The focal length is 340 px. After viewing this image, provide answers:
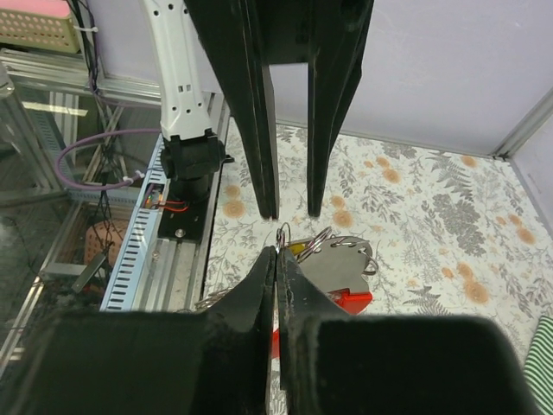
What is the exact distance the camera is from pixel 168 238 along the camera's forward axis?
53.9 cm

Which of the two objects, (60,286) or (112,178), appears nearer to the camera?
(60,286)

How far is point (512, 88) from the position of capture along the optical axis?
0.76 metres

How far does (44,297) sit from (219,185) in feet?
1.04

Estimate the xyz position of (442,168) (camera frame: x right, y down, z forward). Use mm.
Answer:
(381, -101, 785)

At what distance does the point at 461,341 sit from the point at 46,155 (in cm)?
73.2

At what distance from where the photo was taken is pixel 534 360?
20.82 inches

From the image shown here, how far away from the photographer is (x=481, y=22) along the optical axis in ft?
2.14

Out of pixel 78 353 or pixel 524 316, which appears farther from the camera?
pixel 524 316

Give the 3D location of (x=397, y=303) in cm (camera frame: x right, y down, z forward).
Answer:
(19.2, 15.0, 55.0)

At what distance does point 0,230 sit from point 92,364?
2.014ft

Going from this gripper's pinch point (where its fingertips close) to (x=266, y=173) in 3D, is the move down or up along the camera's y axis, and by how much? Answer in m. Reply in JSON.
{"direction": "up", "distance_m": 0.034}

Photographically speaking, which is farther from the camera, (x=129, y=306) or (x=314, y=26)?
(x=129, y=306)

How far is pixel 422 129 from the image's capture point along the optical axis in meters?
0.86

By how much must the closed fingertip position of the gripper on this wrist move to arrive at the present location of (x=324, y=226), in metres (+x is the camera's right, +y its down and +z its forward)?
(0.082, 0.008, 0.467)

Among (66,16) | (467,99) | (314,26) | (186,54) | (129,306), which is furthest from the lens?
(467,99)

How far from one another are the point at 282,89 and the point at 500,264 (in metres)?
0.58

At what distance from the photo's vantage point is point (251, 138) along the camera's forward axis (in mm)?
130

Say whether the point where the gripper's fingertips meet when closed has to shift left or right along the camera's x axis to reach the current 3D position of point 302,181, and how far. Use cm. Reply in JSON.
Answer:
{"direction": "right", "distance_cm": 4.7}

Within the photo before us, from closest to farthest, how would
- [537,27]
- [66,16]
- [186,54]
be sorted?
[186,54] → [537,27] → [66,16]

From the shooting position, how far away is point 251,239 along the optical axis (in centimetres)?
57.1

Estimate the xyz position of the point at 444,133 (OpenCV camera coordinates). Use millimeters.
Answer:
(426, -201, 869)

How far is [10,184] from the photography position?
551 millimetres

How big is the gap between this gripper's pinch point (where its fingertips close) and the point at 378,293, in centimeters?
45.2

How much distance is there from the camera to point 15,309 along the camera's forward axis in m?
0.44

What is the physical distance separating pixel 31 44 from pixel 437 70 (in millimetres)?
907

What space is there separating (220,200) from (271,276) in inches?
20.07
